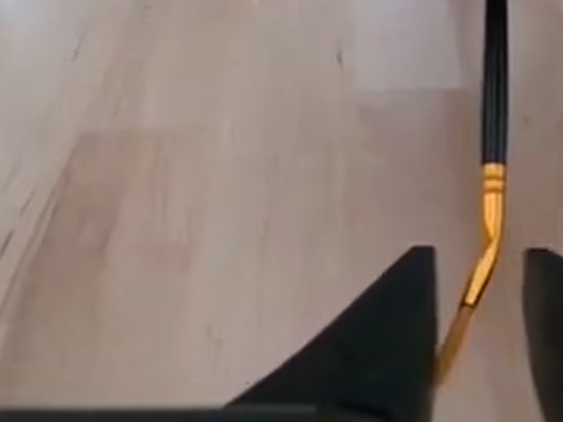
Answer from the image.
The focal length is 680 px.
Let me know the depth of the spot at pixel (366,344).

about 7.3cm

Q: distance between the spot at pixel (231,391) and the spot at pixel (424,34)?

about 16.3cm

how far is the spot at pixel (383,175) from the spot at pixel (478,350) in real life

about 6.8cm

